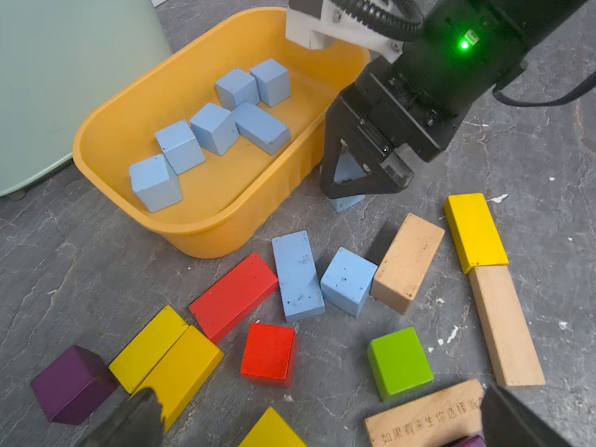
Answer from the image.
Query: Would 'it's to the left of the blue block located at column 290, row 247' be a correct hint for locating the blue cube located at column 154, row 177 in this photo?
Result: yes
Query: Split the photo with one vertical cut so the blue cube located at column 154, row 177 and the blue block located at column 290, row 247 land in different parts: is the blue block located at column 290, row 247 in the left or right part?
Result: right
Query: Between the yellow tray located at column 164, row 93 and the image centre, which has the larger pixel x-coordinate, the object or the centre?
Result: the centre
